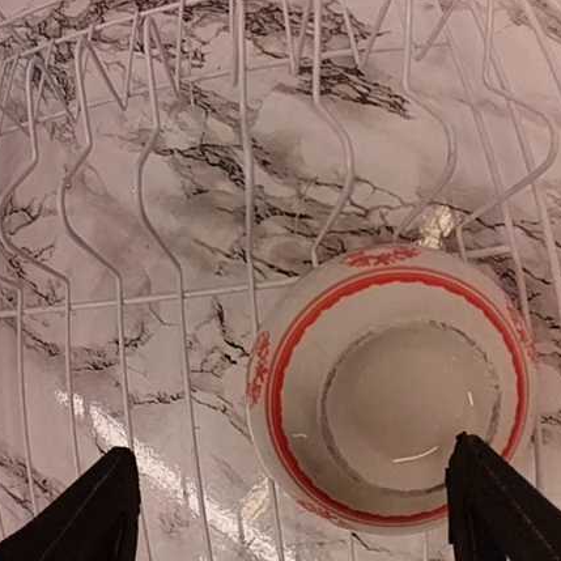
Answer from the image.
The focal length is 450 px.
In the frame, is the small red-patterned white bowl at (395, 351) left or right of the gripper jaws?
right
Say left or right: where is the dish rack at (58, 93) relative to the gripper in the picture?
left
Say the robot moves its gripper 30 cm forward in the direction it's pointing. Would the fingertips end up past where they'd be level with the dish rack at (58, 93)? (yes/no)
yes
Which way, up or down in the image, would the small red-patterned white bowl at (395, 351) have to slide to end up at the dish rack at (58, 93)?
up
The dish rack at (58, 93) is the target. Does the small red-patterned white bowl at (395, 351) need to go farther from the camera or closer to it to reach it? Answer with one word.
farther
